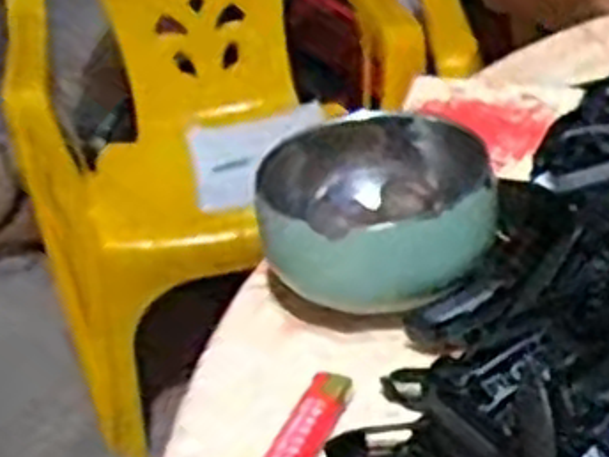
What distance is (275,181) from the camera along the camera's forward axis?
0.57 metres

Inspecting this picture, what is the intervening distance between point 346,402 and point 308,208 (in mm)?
116

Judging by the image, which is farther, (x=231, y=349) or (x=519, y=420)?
(x=231, y=349)

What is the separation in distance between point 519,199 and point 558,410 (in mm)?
172

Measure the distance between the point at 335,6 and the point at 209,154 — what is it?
65.0 centimetres

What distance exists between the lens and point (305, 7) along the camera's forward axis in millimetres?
2044

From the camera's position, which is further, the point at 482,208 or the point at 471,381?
the point at 482,208

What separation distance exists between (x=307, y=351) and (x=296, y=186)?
88mm

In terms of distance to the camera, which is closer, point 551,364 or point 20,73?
point 551,364

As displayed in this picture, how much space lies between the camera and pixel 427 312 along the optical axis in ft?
1.74

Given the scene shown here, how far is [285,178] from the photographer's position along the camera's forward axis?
1.889 ft

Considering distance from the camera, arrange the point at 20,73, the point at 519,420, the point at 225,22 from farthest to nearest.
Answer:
the point at 225,22
the point at 20,73
the point at 519,420

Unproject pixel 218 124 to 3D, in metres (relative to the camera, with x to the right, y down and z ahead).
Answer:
(-0.121, -0.147, 1.602)

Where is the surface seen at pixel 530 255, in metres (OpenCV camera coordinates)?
(0.108, 0.013, 0.522)

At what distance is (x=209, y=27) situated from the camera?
174.3 centimetres

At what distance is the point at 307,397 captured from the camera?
50.0 cm

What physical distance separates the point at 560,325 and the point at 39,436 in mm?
1451

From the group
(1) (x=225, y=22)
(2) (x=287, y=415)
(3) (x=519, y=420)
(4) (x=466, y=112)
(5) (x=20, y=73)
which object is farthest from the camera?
(1) (x=225, y=22)

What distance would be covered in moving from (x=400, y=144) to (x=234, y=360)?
14.2cm

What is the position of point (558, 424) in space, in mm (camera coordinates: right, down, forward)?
(98, 76, 419)

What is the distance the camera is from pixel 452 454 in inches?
17.48

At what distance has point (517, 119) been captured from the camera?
0.65m

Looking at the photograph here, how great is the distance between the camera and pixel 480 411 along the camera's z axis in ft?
1.48
